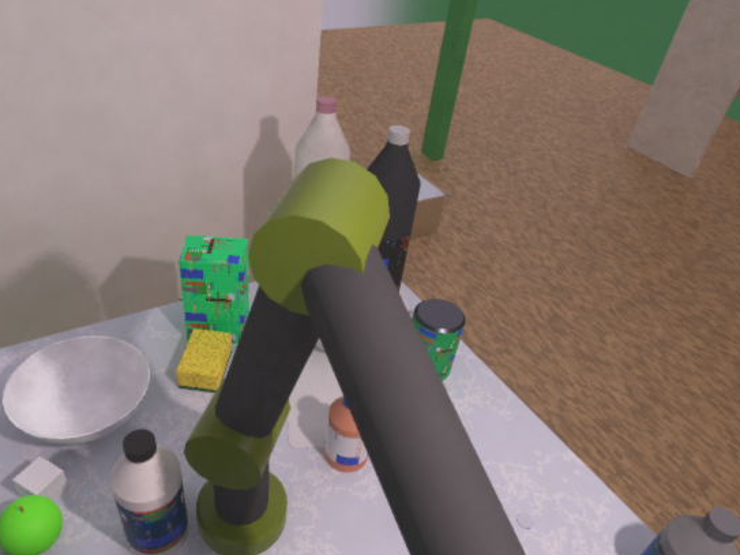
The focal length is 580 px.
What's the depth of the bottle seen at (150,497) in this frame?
0.537 meters
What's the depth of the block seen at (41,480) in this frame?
0.620 meters
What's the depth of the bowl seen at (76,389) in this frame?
0.767 meters
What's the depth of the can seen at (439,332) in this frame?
0.802 meters
